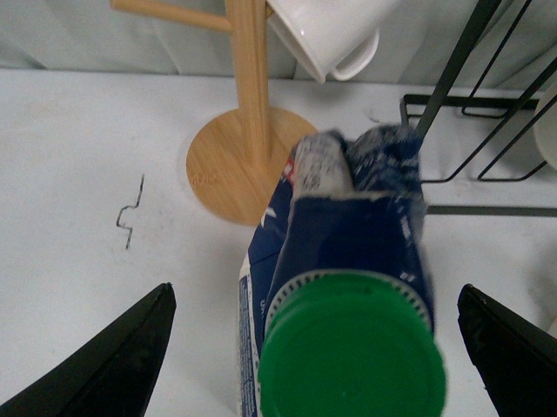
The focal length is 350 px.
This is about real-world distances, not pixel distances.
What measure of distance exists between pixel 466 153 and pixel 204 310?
0.271 m

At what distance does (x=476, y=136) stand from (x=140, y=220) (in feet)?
1.047

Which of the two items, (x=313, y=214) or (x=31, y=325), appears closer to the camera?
(x=313, y=214)

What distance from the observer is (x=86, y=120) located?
34.3 centimetres

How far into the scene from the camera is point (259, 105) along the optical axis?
23.6cm

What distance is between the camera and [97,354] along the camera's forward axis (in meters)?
0.069

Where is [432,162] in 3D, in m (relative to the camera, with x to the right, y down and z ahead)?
(0.141, -0.047, 0.316)

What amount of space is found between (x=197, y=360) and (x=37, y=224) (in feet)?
0.590

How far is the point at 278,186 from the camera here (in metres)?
0.132

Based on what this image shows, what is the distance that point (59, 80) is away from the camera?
0.367 meters

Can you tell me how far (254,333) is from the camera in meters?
0.146

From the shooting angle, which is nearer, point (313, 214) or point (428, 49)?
point (313, 214)

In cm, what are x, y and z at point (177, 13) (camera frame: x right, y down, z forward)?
(-4.9, -9.8, 16.8)

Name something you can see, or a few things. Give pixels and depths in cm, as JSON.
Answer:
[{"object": "green cap", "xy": [352, 352], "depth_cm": 5.1}]

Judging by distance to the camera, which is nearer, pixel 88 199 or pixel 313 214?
pixel 313 214

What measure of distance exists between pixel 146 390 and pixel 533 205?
336mm

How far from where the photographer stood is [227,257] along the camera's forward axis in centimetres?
27.5

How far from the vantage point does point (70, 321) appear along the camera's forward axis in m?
0.251
